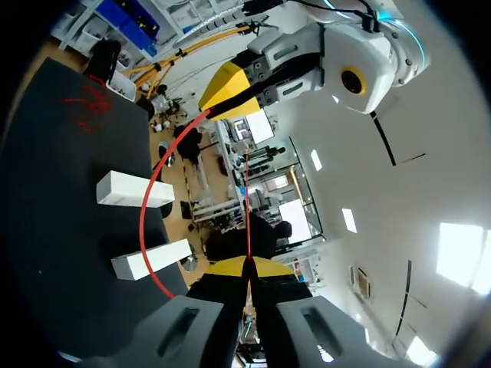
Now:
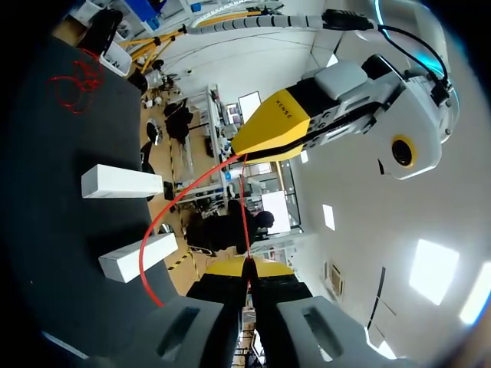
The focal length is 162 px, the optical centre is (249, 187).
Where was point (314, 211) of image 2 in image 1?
[334, 217]
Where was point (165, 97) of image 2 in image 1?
[173, 121]
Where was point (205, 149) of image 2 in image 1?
[219, 168]
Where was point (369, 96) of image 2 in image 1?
[295, 45]
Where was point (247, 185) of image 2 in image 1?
[265, 199]
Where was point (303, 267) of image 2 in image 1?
[329, 275]
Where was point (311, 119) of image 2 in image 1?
[243, 69]
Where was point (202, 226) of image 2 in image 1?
[221, 241]
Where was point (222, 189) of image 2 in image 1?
[238, 203]
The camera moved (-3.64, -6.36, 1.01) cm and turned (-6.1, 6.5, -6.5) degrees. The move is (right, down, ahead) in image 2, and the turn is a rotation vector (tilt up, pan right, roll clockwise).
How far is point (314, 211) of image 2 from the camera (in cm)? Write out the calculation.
Same point in image 1: (334, 217)
Lens distortion: too large to triangulate
Depth by eye ≈ 467.3 cm
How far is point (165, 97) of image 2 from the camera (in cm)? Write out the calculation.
Same point in image 1: (173, 121)
Lens distortion: too large to triangulate
Depth by eye ≈ 202.9 cm
